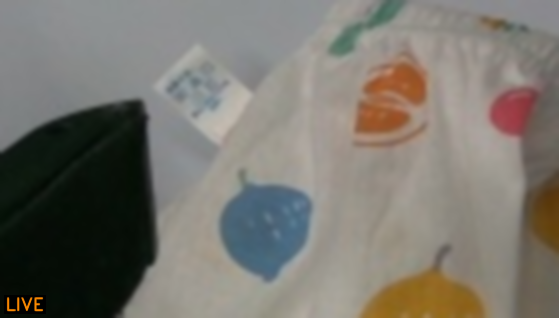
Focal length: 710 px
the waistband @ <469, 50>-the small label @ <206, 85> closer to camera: the waistband
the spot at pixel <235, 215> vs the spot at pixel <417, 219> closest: the spot at pixel <417, 219>
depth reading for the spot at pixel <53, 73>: 32.5 centimeters
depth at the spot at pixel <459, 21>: 18.5 centimeters
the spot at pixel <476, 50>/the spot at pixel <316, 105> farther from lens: the spot at pixel <316, 105>
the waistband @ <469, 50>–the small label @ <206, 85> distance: 10.5 centimeters
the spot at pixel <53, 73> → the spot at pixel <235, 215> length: 15.2 centimeters
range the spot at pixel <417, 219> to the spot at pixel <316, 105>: 5.7 centimeters
